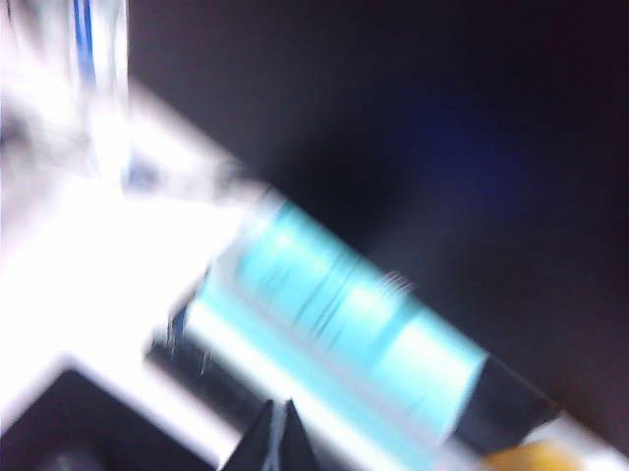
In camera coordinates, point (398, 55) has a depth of 22 centimeters.
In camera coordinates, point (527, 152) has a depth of 22 centimeters.
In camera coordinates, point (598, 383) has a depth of 30 centimeters.
